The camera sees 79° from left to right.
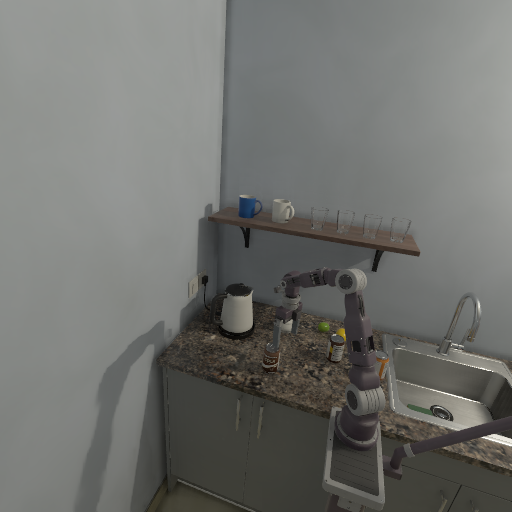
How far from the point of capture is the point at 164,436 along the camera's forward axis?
1.52 metres

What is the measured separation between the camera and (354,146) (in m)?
1.35

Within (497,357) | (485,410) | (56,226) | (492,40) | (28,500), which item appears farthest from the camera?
(497,357)

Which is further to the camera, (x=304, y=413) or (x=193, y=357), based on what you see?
(x=193, y=357)

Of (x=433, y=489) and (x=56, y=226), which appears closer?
(x=56, y=226)

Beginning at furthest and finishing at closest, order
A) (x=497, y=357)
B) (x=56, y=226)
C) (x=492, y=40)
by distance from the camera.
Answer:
(x=497, y=357)
(x=492, y=40)
(x=56, y=226)

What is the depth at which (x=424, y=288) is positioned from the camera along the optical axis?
1457 mm

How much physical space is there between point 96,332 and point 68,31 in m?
0.77

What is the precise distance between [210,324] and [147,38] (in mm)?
1158

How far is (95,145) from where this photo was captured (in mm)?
801

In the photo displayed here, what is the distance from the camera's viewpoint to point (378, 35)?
3.907ft

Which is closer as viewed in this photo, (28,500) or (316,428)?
(28,500)

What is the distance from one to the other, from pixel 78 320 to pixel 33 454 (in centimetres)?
34.8

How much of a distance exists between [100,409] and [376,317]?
1.28 metres

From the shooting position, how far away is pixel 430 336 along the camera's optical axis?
1526 millimetres

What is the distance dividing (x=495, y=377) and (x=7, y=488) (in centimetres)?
176.4

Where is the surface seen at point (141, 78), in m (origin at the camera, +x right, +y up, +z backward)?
(-0.341, 0.528, -0.915)

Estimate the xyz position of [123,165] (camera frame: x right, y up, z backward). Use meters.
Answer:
(-0.392, 0.268, -0.910)

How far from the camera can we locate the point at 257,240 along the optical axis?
163.9 cm

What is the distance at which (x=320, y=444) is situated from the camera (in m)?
1.20

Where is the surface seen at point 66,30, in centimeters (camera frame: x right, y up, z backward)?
(-41.4, 49.2, -67.1)

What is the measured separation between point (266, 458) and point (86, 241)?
1.15m

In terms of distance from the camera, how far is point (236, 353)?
4.379ft
